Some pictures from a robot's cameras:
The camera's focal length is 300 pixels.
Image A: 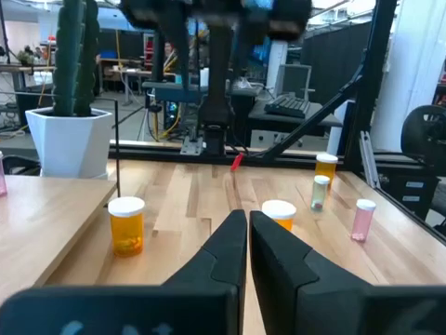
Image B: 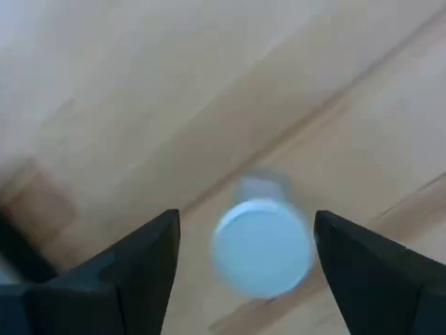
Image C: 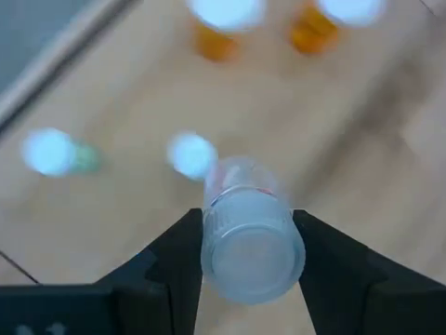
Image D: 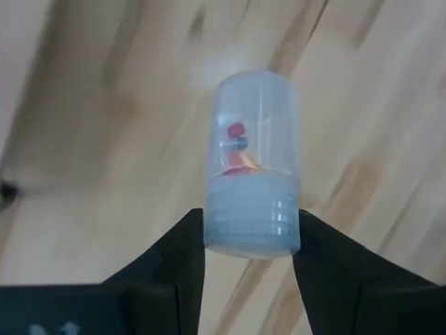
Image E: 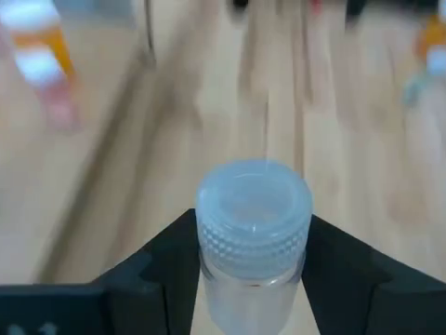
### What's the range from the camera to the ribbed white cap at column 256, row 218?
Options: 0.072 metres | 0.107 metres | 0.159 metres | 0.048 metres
0.072 metres

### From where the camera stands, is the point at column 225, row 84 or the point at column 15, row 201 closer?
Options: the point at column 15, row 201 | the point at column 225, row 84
the point at column 15, row 201

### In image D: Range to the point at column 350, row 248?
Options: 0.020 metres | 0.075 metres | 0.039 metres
0.075 metres

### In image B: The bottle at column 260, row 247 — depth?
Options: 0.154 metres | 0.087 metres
0.087 metres

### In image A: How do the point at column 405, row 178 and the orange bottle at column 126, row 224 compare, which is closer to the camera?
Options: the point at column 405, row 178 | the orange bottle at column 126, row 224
the orange bottle at column 126, row 224

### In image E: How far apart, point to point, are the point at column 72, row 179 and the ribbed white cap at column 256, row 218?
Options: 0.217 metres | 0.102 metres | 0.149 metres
0.217 metres

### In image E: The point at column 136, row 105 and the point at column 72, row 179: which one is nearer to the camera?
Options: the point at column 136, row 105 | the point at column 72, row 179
the point at column 72, row 179

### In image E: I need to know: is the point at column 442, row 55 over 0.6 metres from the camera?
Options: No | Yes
No

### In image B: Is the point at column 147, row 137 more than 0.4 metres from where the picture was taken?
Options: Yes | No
No

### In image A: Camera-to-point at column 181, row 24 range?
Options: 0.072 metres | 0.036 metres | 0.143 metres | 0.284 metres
0.284 metres

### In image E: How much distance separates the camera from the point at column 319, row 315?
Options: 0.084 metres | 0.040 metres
0.084 metres

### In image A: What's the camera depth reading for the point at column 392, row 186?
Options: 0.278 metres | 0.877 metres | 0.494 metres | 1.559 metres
0.877 metres

